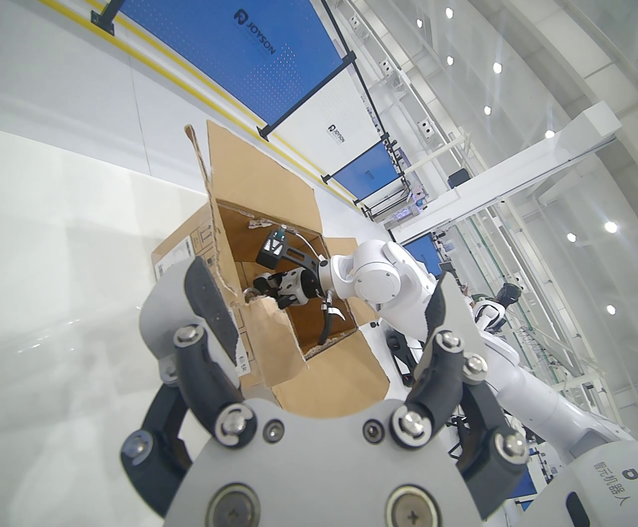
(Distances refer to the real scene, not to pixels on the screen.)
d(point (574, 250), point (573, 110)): 3.74 m
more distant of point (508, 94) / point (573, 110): point (508, 94)
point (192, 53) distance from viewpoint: 1.65 m
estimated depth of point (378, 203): 5.32 m
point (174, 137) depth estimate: 1.44 m
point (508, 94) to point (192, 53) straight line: 7.68 m
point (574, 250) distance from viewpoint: 6.27 m
